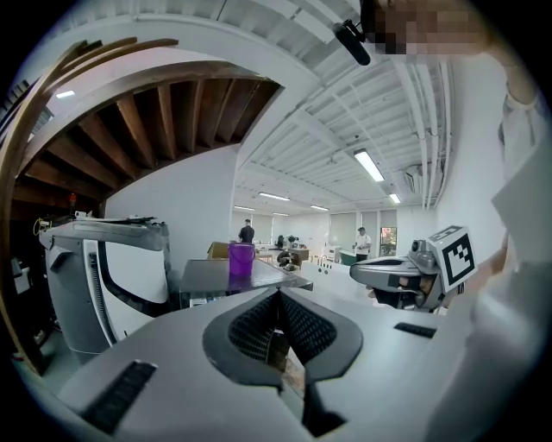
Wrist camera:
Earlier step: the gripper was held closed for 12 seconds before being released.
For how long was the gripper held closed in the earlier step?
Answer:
12 seconds
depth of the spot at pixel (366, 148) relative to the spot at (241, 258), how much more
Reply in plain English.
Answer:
Relative to the spot at (241, 258), the spot at pixel (366, 148) is further back by 106 cm.
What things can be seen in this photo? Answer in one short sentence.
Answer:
There is a black gripper, a purple bucket on a table, a wooden staircase, ceiling lights and some people in a white room.
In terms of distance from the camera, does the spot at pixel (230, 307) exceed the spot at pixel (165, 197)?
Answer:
No.
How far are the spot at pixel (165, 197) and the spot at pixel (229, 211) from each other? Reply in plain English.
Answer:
The 3D distance between the spot at pixel (165, 197) and the spot at pixel (229, 211) comes to 94 cm.
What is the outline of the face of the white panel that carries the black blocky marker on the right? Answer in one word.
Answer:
Square
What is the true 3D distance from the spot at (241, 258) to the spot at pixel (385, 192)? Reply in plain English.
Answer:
From the spot at (241, 258) to the spot at pixel (385, 192) it is 421 cm.
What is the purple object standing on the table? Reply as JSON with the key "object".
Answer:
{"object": "bucket"}
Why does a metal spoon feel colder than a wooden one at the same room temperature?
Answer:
Metal conducts heat away from your hand faster than wood does.
